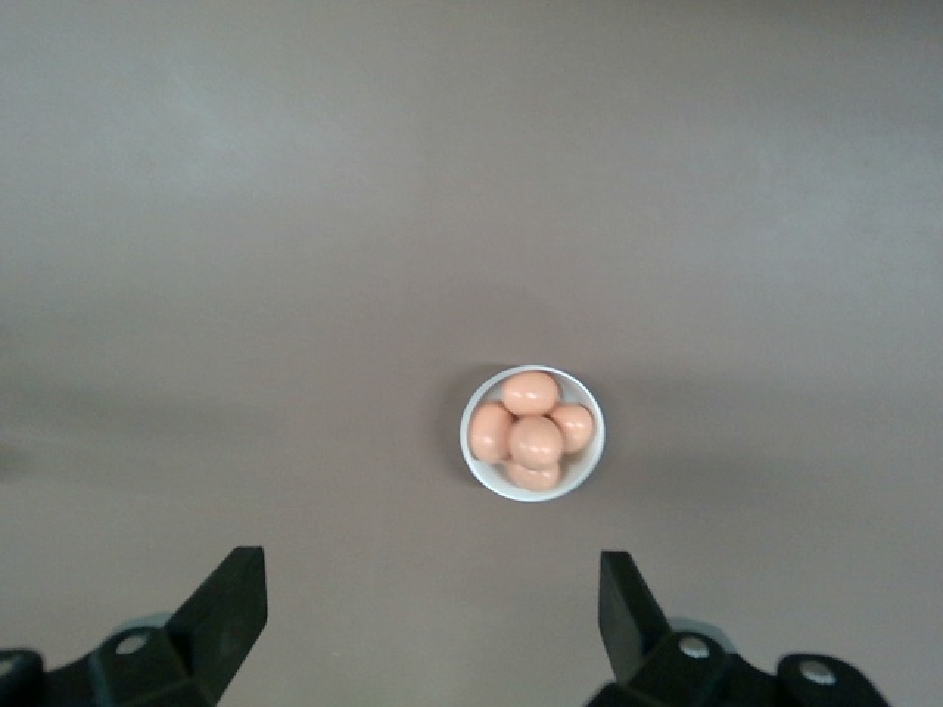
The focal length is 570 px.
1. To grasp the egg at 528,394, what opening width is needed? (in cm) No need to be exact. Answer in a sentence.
For the egg at 528,394, the width is 5 cm.
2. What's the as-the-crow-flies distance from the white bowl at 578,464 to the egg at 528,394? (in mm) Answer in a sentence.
The white bowl at 578,464 and the egg at 528,394 sit about 80 mm from each other.
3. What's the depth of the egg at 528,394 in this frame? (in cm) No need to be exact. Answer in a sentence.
In this image, the depth of the egg at 528,394 is roughly 47 cm.
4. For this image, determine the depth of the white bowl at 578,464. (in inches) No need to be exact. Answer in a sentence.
In this image, the depth of the white bowl at 578,464 is roughly 19 in.
